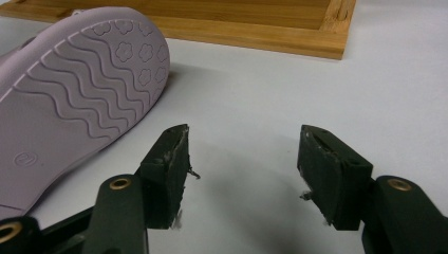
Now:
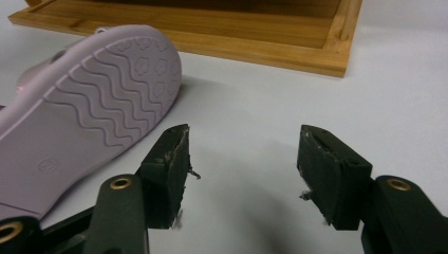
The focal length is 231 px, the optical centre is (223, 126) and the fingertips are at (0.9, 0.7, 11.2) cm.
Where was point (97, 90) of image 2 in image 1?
[75, 78]
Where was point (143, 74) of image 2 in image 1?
[125, 60]
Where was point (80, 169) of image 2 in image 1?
[64, 163]
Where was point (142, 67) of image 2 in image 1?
[124, 52]
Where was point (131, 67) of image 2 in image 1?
[112, 52]
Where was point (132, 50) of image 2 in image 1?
[112, 34]
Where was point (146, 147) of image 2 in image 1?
[135, 138]
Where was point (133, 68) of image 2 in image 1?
[114, 54]
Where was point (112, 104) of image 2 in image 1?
[93, 93]
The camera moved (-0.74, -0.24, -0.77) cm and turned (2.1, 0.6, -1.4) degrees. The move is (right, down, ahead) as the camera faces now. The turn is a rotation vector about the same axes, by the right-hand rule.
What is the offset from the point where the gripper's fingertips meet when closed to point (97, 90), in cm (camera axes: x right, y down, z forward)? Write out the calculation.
Match in image 1: (75, 78)
Lens distortion: small
Corrected for the turn = (75, 78) rotated by (-2.1, -0.6, 1.4) degrees = (74, 83)
Disparity in x = 74 - 97 = -23 px
Pixels from centre = 74 - 223 = -149 px
Depth = (focal length * move right - pixels from centre * move ahead) / disparity = (231 * (-0.74) - (-149) * (-0.77)) / (-23) = (-170.94 - 114.73) / (-23) = -285.67 / (-23) = 12.4 cm
Right of the camera = (x - centre x) * depth / focal length = (97 - 223) * 12.4 / 231 = -6.8 cm
Down from the camera = (y - centre y) * depth / focal length = (90 - 126) * 12.4 / 231 = -1.9 cm
From the fingertips = (right, down, depth) - fingertips = (-6.8, -1.9, 12.4) - (0.9, 0.7, 11.2) = (-7.7, -2.6, 1.2) cm
Would the fingertips close on that exact spot? no
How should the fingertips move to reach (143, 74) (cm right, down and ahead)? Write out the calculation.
Match in image 1: (125, 60)
Lens distortion: small
Corrected for the turn = (125, 60) rotated by (-2.1, -0.6, 1.4) degrees = (125, 66)
Disparity in x = 125 - 143 = -18 px
Pixels from centre = 125 - 223 = -98 px
Depth = (focal length * move right - pixels from centre * move ahead) / disparity = (231 * (-0.74) - (-98) * (-0.77)) / (-18) = (-170.94 - 75.46) / (-18) = -246.4 / (-18) = 13.7 cm
Right of the camera = (x - centre x) * depth / focal length = (143 - 223) * 13.7 / 231 = -4.7 cm
Down from the camera = (y - centre y) * depth / focal length = (74 - 126) * 13.7 / 231 = -3.1 cm
From the fingertips = (right, down, depth) - fingertips = (-4.7, -3.1, 13.7) - (0.9, 0.7, 11.2) = (-5.6, -3.8, 2.5) cm
Would the fingertips close on that exact spot? no
